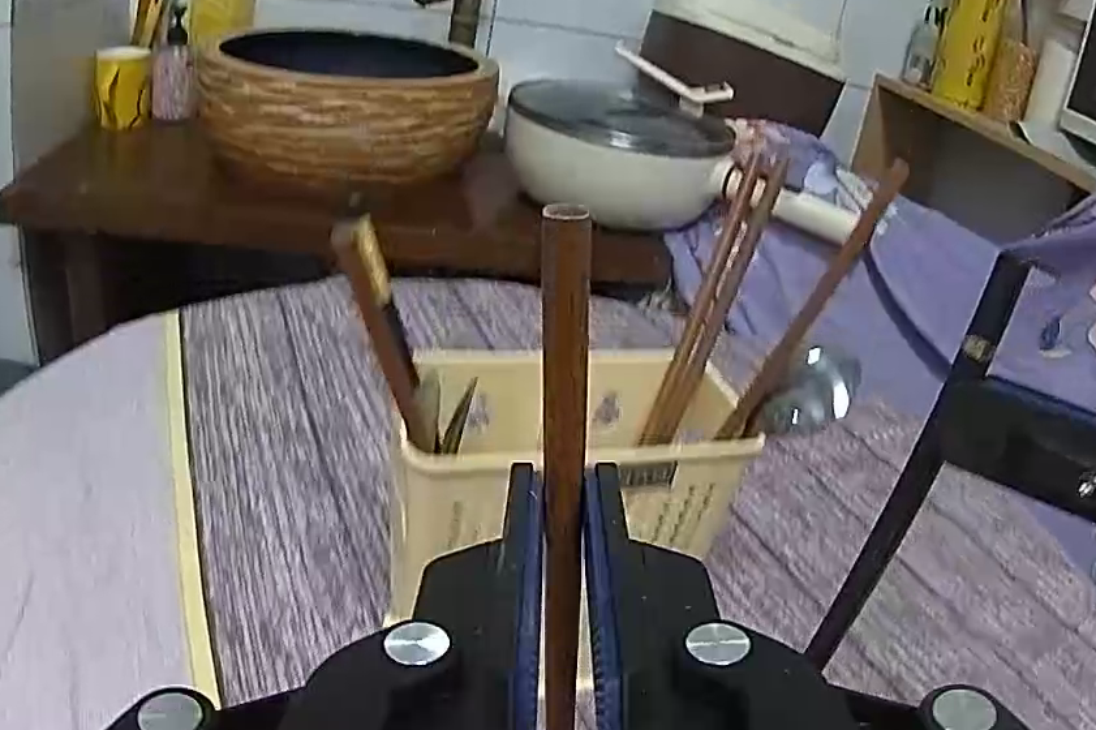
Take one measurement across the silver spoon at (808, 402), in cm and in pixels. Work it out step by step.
Actual span ~ 4.1 cm
Opposite edges: (782, 434), (848, 355)
Apparent span = sqrt((848 - 782)**2 + (434 - 355)**2) = 103 px
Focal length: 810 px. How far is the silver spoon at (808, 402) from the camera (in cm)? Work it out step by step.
Distance from the camera = focal length * actual span / apparent span = 810 * 4.1 / 103 = 32.2 cm
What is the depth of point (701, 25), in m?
1.043
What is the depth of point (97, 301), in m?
0.838
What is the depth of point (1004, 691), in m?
0.369
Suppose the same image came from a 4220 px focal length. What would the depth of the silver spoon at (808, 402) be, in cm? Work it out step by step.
Distance from the camera = focal length * actual span / apparent span = 4220 * 4.1 / 103 = 168.0 cm
